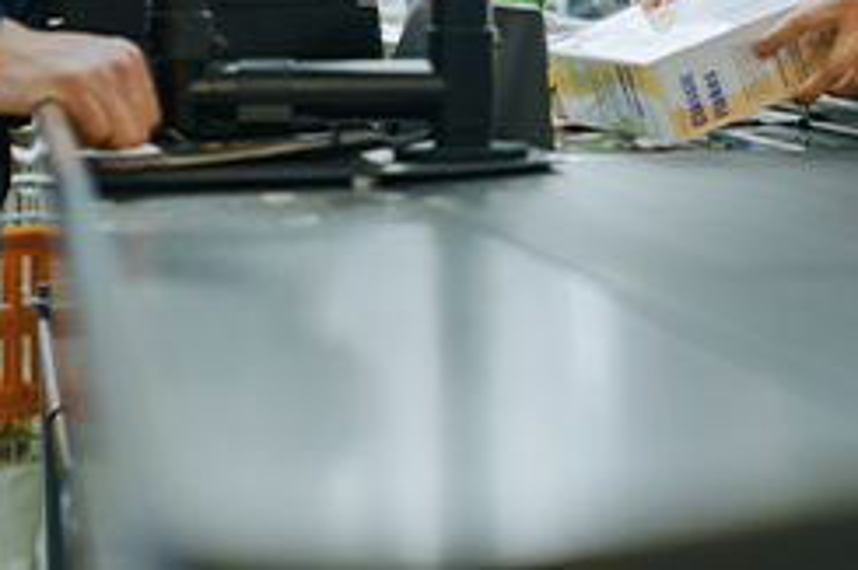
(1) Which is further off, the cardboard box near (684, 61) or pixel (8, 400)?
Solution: In terms of distance to the camera, between the cardboard box near (684, 61) and pixel (8, 400) the larger belongs to pixel (8, 400).
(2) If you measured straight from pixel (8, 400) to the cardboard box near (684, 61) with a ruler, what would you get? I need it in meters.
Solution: In the real scene, pixel (8, 400) and the cardboard box near (684, 61) are separated by 1.19m, point to point.
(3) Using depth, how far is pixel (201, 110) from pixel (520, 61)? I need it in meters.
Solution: Pixel (201, 110) and pixel (520, 61) are 0.32m apart.
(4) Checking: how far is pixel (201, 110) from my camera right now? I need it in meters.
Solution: The distance from the camera to pixel (201, 110) comes out to 1.99m.
